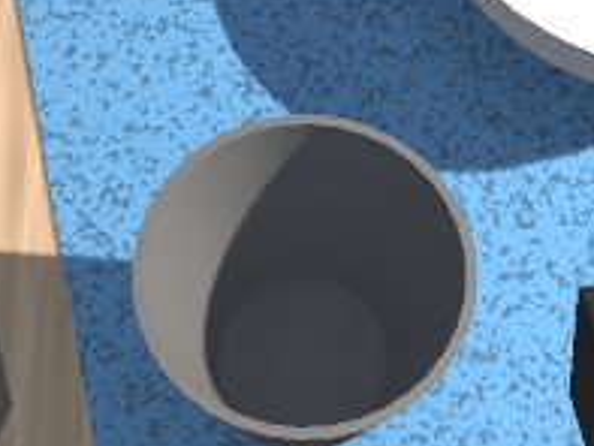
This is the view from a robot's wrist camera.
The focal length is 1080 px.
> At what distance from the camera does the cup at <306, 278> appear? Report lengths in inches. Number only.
15
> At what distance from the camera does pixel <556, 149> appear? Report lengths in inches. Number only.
16
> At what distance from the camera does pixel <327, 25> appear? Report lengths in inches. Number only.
16
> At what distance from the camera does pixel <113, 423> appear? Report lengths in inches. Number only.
14
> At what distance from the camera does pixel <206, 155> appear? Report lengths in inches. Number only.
12
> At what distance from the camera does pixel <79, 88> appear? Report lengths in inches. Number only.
16
